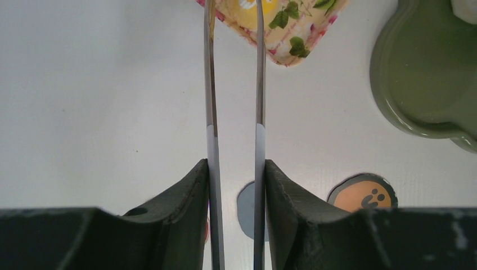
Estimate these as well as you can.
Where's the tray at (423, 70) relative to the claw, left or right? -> From what I can see, right.
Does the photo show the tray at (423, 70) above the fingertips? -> Yes.
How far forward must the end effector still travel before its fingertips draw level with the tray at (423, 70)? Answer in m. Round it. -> 0.15 meters or so.
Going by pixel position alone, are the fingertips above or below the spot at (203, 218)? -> In the picture, the fingertips are above the spot at (203, 218).
